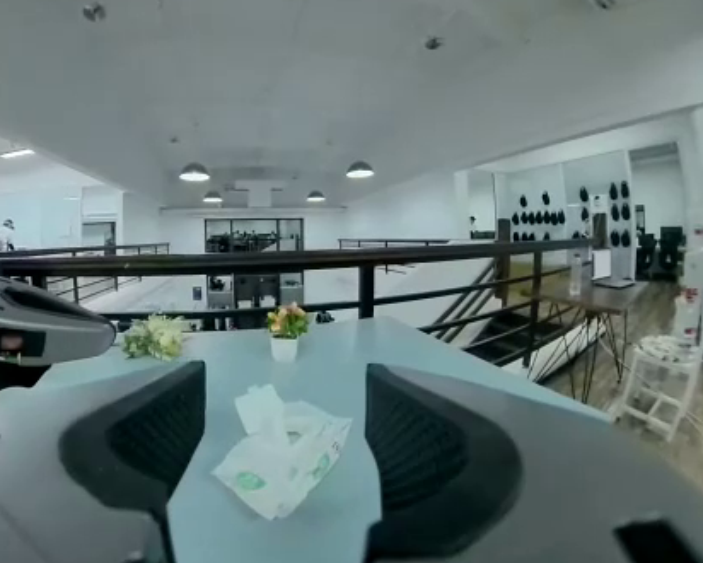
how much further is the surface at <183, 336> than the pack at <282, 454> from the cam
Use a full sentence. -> The depth gap between the pack at <282, 454> and the farther surface at <183, 336> is 0.411 meters.
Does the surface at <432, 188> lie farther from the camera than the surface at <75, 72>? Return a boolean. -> true
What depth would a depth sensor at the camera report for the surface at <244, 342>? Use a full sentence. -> The range from the camera to the surface at <244, 342> is 0.723 meters.
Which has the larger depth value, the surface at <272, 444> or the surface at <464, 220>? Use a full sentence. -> From the camera's viewpoint, the farther of the surface at <272, 444> and the surface at <464, 220> is the surface at <464, 220>.
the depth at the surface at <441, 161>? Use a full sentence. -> From the viewpoint of this photo, the surface at <441, 161> is 4.028 meters away.
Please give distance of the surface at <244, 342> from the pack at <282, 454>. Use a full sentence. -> Between the surface at <244, 342> and the pack at <282, 454>, the distance is 0.495 meters.
